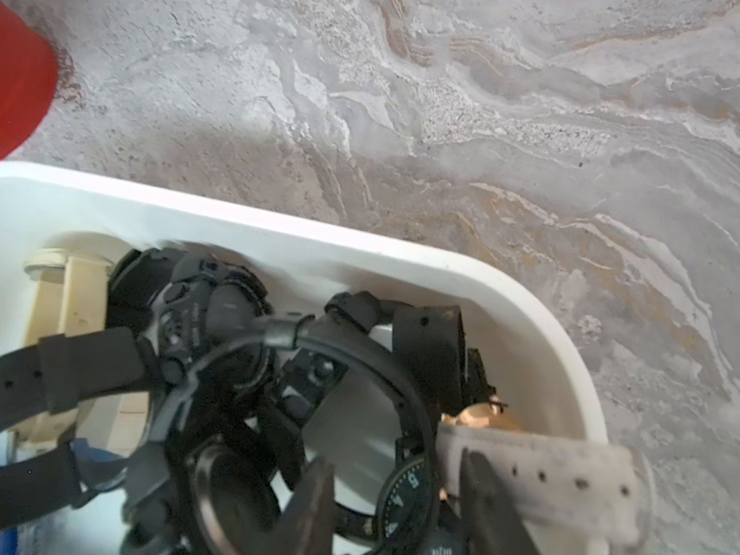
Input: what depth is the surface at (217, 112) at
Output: 0.242 meters
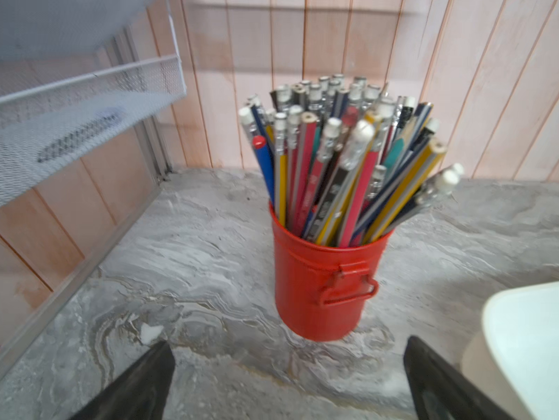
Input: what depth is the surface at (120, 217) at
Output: 0.355 meters
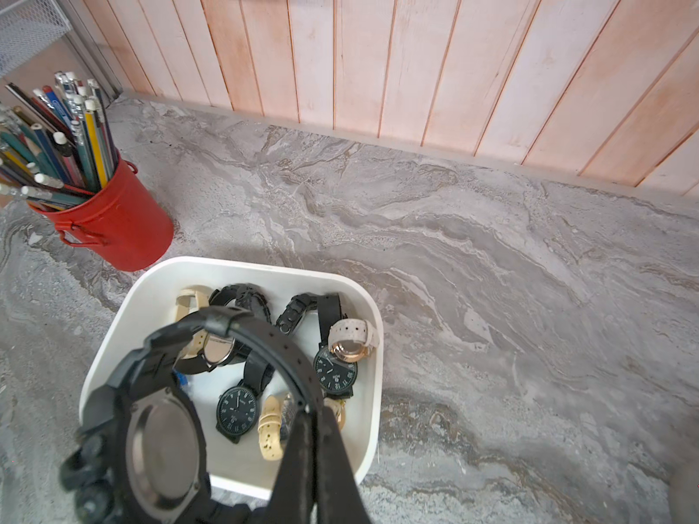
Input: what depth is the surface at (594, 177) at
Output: 0.412 meters
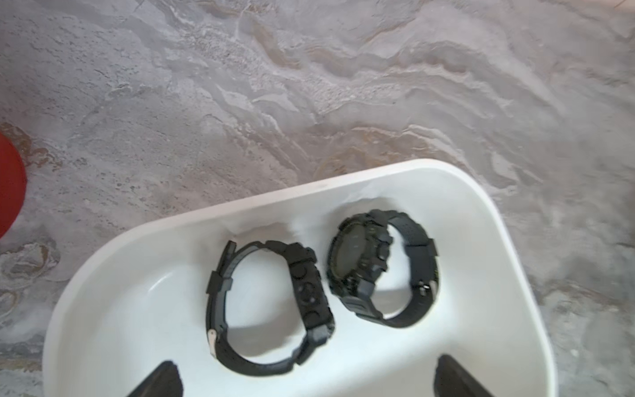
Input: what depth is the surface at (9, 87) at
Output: 0.189 meters
